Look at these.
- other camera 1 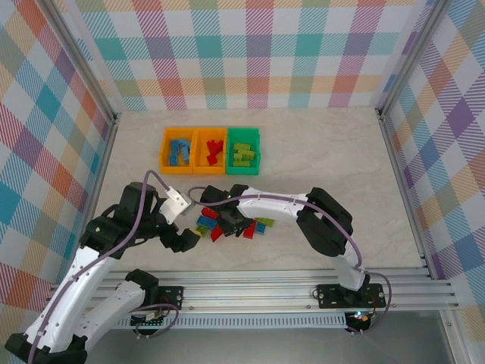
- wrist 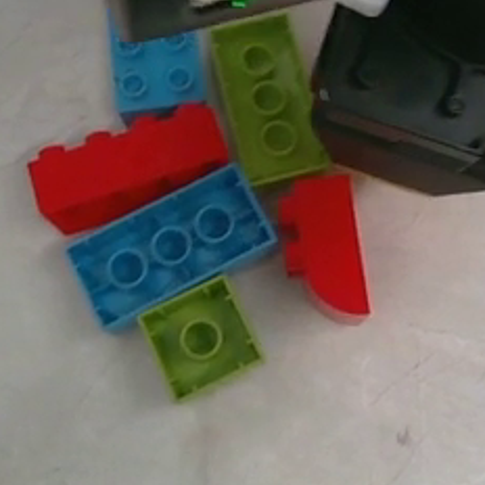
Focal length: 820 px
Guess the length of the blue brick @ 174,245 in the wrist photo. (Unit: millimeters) 64 mm
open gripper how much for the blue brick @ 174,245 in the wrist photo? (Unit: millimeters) 30 mm
